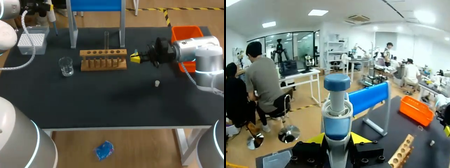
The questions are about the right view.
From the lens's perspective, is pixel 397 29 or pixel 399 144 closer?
pixel 399 144

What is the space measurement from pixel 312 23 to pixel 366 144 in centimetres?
552.2

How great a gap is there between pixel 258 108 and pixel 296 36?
4.831 m

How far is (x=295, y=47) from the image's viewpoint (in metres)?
4.909

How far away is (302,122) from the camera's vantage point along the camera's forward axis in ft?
5.028

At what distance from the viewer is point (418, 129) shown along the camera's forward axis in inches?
16.62

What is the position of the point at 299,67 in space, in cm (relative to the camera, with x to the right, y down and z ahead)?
(-220.9, -101.1, 536.1)

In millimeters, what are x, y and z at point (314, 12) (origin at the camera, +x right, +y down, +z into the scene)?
(-815, -2626, 2837)

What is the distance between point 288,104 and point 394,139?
1.082 meters

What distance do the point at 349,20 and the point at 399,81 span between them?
11.347 ft

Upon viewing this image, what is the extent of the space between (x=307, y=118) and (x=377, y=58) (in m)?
2.055

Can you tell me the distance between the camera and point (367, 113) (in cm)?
51.0

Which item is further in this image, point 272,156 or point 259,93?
point 259,93

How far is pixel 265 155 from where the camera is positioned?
260mm

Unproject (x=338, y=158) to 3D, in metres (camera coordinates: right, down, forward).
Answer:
(0.000, 0.090, 0.096)

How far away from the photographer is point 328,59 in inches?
174.06

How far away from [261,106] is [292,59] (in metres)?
4.711

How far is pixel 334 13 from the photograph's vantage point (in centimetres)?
310.0

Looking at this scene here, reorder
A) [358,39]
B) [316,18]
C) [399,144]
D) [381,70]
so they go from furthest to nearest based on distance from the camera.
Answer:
[358,39]
[316,18]
[381,70]
[399,144]

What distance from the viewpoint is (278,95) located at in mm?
1033

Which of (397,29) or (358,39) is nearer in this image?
(397,29)

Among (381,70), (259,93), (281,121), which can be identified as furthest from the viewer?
(381,70)

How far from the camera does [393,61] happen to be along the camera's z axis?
424.7 centimetres
